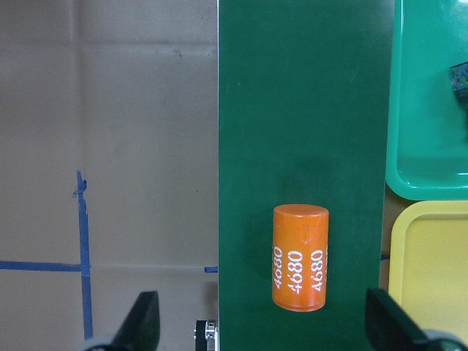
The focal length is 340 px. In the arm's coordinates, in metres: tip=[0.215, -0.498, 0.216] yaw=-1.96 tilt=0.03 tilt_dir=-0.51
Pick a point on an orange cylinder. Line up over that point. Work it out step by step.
Orange cylinder: at (300, 255)
Going straight down, the gripper lands at: (248, 227)
Gap right in the picture ≈ 0.039 m
Gap up in the picture ≈ -0.015 m
Picture right, in the arm's axes = (cos(yaw), sin(yaw)) = (cos(-1.96), sin(-1.96)) = (-0.379, -0.925)
Picture up, in the arm's axes = (-sin(yaw), cos(yaw)) = (0.925, -0.379)
Move = gap right × picture right + gap up × picture up = 0.039 × (-0.379, -0.925) + (-0.015) × (0.925, -0.379) = (-0.029, -0.030) m
New position = tip + move = (0.215, -0.498) + (-0.029, -0.030) = (0.186, -0.528) m
Length of the move = √((-0.029)² + (-0.030)²) = 0.042 m
Lined up before moving (within 0.02 m)? 0.042 ≥ 0.02, so no
